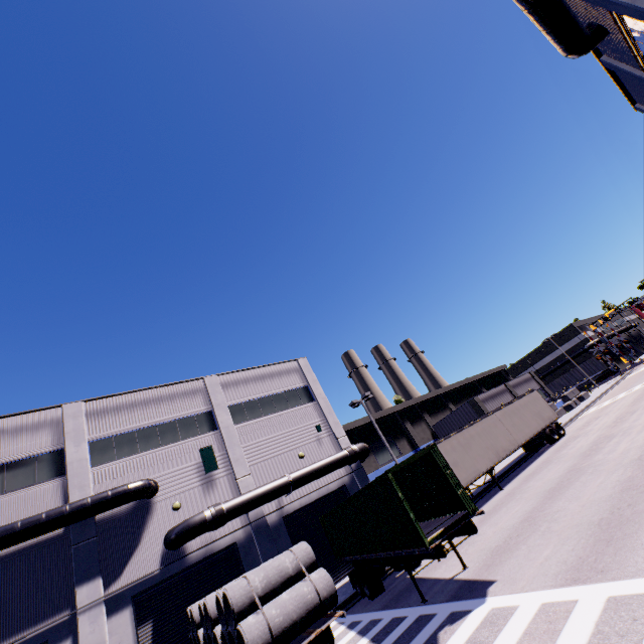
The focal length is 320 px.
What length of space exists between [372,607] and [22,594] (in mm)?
14667

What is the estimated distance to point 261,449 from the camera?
21.8 meters

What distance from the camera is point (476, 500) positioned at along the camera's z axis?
20375mm

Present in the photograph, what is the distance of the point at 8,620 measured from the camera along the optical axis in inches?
513

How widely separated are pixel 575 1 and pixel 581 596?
19.8 meters

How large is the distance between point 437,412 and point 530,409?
68.4ft

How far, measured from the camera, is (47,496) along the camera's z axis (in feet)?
52.2

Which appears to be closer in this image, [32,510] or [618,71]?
[32,510]

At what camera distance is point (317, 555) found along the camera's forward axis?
1930 centimetres

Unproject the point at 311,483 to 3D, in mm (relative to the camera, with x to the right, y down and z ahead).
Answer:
(-712, 10878, 21688)

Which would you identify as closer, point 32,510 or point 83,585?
point 83,585

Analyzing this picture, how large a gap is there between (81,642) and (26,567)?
3999mm

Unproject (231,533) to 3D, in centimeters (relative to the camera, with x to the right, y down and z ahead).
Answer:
(-504, 1185, 1802)

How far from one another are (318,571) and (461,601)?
406 centimetres

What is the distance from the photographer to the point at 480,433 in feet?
70.9

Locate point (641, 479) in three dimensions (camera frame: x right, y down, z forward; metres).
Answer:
(9.66, 4.76, 9.73)

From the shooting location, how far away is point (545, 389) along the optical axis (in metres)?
46.2

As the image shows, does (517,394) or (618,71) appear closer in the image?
(618,71)

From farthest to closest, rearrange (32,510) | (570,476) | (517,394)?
(517,394)
(32,510)
(570,476)

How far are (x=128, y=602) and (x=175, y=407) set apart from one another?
9787 millimetres

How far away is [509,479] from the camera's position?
21344 millimetres

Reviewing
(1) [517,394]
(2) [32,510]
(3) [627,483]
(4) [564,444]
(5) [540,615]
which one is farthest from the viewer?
(1) [517,394]

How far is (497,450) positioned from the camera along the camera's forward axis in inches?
835
